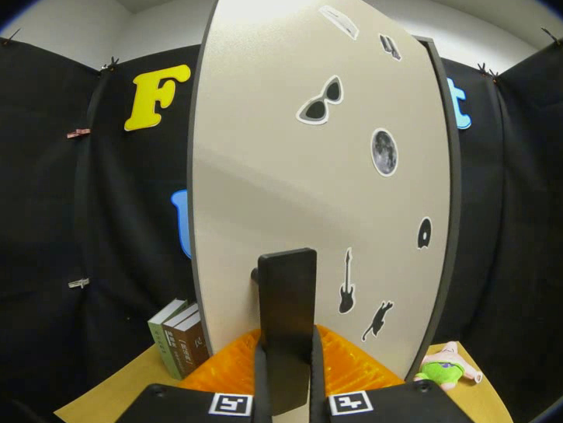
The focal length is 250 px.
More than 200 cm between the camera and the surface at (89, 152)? Nope
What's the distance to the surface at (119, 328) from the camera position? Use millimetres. 754 mm
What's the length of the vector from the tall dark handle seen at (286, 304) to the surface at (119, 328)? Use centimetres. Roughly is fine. 103 cm
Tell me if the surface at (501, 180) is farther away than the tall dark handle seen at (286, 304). Yep
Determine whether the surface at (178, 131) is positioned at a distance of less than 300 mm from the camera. Nope
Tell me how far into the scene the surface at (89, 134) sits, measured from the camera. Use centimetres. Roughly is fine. 71 cm
